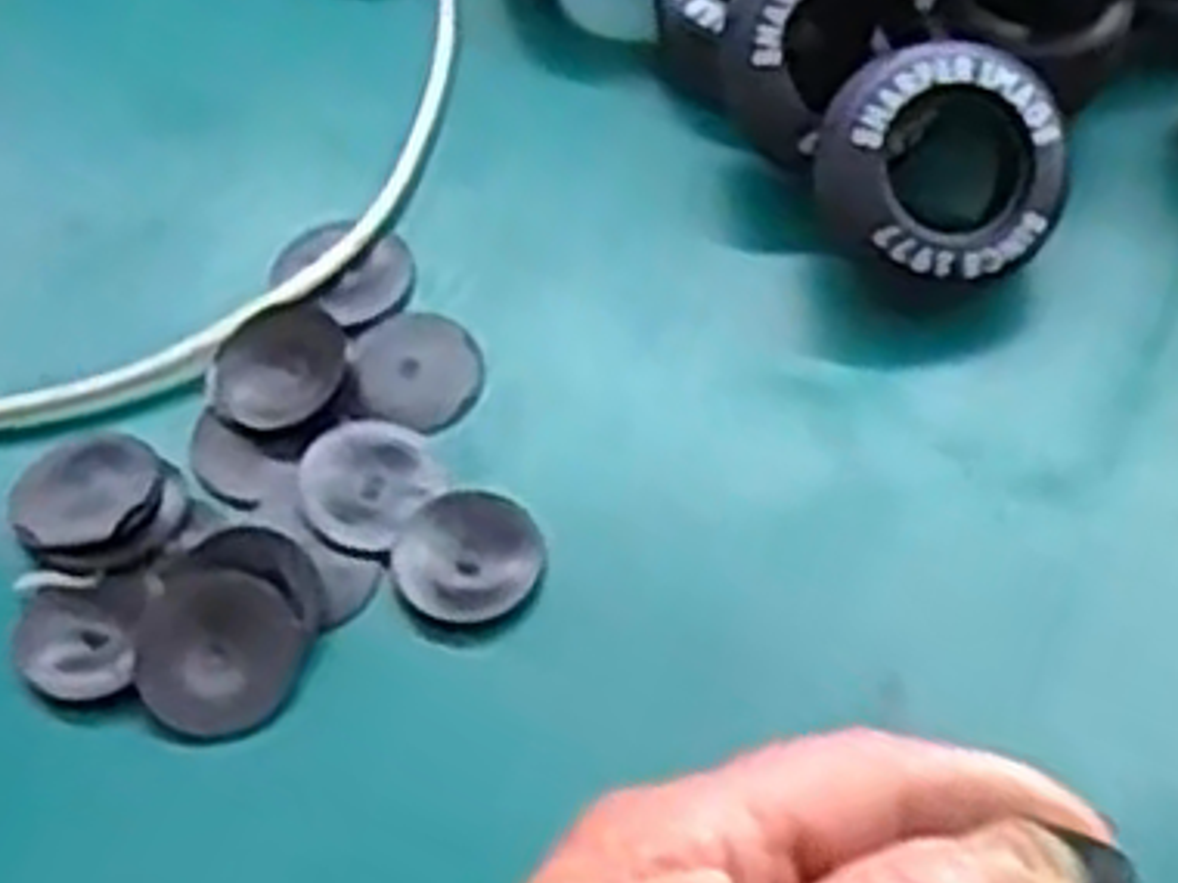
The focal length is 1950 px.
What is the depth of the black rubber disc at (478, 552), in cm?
36.3
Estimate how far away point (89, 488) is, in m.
0.36
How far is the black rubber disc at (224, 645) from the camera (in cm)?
34.8
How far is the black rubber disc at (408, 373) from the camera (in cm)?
38.7
